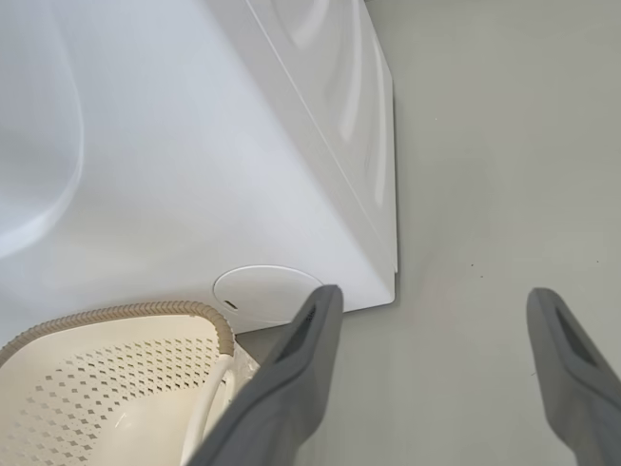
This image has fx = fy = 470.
Question: Estimate depth: the washing machine @ (192, 121). (Unit: metres)
Answer: 0.302 m

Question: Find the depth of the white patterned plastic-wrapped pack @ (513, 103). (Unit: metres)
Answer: no white patterned plastic-wrapped pack in this image

Question: Where along the depth axis is pixel (453, 435), counting from the camera (metres)?
Answer: 0.352 m

